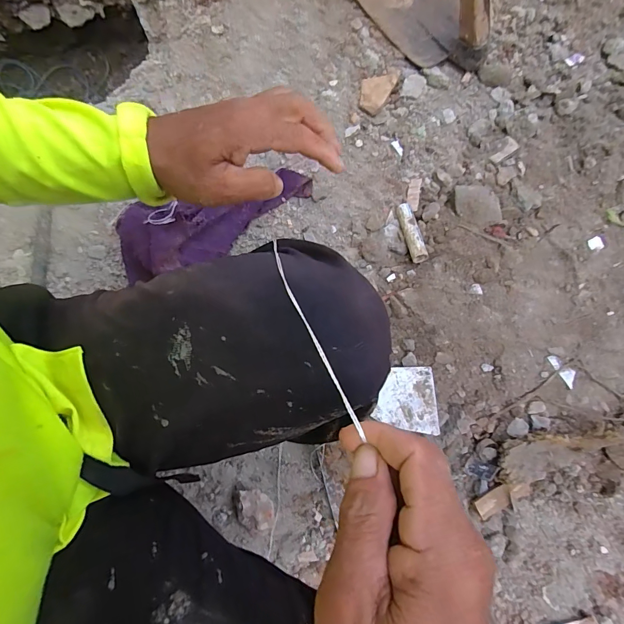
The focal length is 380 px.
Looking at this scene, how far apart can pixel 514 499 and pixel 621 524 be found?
15.9cm

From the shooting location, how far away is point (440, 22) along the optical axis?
2.342 feet

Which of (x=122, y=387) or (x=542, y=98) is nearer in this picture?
(x=122, y=387)

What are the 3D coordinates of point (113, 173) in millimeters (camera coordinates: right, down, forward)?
(-141, -98, 268)

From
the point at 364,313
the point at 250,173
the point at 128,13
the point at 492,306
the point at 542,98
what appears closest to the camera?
the point at 364,313

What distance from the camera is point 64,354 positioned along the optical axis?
301 millimetres

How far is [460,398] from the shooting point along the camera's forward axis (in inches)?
22.92

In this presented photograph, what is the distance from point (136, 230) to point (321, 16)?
1.817ft

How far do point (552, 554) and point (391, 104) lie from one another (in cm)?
78.4

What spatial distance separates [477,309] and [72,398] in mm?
548

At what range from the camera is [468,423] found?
1.881 ft

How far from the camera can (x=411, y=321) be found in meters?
0.602

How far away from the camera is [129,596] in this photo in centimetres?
25.9

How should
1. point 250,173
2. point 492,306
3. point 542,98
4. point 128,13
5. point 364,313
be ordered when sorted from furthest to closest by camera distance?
point 128,13 > point 542,98 > point 492,306 > point 250,173 > point 364,313

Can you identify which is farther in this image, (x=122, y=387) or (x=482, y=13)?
(x=482, y=13)

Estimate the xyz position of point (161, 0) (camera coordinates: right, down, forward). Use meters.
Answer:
(-0.306, -0.631, 0.767)

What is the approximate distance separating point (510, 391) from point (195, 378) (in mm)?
514

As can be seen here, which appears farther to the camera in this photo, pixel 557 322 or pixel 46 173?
pixel 557 322

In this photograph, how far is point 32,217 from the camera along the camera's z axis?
0.635 meters

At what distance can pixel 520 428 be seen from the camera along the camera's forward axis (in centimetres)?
55.0

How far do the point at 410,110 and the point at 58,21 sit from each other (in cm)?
152.5

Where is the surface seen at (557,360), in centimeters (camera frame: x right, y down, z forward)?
(38.3, 7.6, 59.1)

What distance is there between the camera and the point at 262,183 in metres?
0.280
